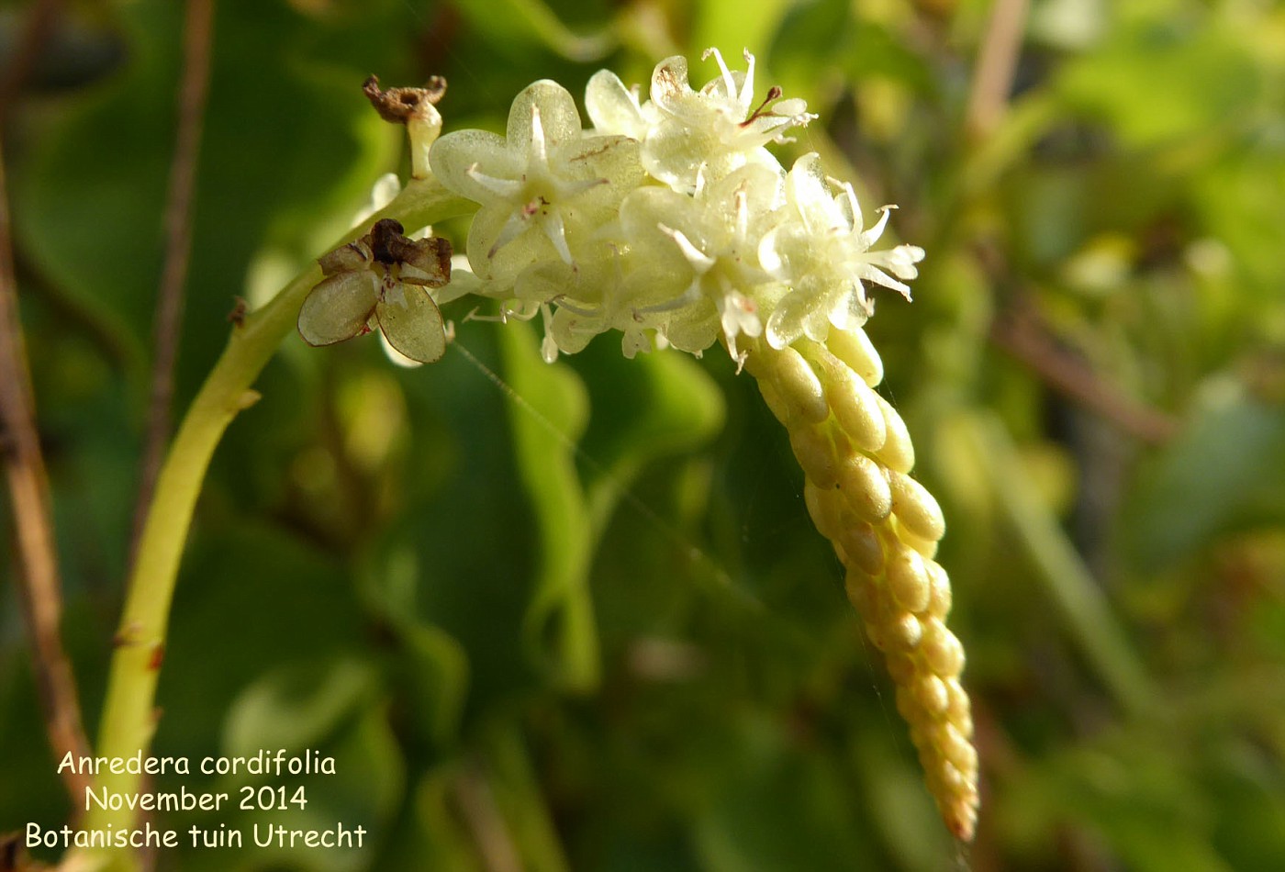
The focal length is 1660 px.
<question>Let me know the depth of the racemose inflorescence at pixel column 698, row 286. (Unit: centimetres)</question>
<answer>4.4 centimetres.</answer>
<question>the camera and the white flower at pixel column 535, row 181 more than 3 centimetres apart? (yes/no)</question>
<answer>Yes.</answer>
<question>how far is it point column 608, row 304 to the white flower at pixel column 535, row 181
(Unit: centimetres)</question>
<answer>0.4 centimetres.</answer>
